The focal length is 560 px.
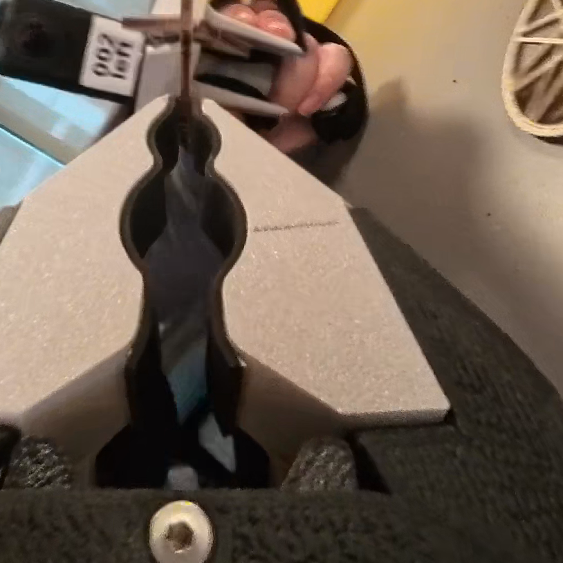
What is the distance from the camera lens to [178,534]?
59 millimetres

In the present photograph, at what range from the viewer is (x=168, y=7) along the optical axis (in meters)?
0.173

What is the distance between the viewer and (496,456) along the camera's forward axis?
0.071m

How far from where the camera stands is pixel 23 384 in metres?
0.068

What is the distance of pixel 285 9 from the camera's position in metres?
0.209

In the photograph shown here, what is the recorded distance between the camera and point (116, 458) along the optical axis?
0.988 ft

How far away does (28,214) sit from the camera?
8.8cm

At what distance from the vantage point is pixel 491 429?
0.073 m
